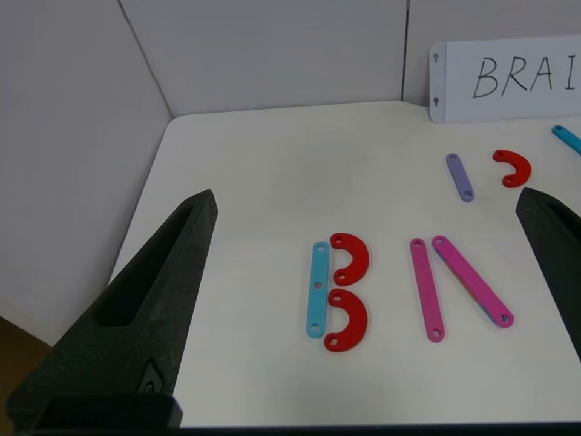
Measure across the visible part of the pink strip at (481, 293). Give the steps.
Actual size: about 12.6 cm
Opposite edges: (434, 236), (509, 326)
Size in pixels = sqrt((509 - 434)^2 + (326 - 236)^2) = 117 px
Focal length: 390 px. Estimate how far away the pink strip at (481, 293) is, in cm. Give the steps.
Distance = focal length * actual size / size in pixels = 390 * 12.6 / 117 = 42.0 cm
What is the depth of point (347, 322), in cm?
41.7
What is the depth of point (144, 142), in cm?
59.0
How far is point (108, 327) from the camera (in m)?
0.07
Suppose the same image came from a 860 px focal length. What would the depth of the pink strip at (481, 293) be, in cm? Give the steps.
Distance = focal length * actual size / size in pixels = 860 * 12.6 / 117 = 92.6 cm
